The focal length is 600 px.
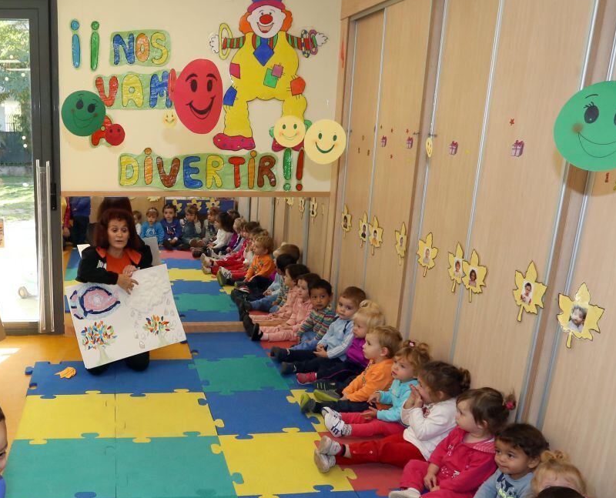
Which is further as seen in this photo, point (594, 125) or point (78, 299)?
point (78, 299)

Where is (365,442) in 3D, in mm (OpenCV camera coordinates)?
(333, 1127, 3522)

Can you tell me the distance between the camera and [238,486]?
3244 mm

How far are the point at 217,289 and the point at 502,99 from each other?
4309mm

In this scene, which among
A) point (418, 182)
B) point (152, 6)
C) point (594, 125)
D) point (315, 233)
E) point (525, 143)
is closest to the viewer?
point (594, 125)

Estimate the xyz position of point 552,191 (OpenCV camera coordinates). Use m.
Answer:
(1.13, -0.27, 2.83)

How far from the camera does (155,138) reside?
507 centimetres

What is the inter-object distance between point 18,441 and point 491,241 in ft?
9.83

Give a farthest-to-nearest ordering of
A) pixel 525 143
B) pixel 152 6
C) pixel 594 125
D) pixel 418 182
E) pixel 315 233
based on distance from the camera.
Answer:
pixel 315 233 > pixel 152 6 > pixel 418 182 > pixel 525 143 > pixel 594 125

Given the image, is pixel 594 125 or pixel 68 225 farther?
pixel 68 225

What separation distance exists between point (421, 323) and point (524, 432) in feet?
4.36

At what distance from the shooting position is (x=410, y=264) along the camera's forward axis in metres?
4.22

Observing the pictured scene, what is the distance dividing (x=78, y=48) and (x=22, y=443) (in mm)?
3074

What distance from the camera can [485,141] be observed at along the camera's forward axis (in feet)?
11.1

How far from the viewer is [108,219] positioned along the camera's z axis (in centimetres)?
456

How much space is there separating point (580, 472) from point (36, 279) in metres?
4.56

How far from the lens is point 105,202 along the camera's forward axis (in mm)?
5315

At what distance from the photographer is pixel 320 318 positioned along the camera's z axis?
5.20 m

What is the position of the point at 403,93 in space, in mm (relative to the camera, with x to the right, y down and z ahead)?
(683, -1110, 4322)

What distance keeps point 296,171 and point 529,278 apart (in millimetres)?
2864

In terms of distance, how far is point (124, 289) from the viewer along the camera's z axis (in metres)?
4.59

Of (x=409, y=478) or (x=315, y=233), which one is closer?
(x=409, y=478)

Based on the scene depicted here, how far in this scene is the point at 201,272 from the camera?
24.3 ft
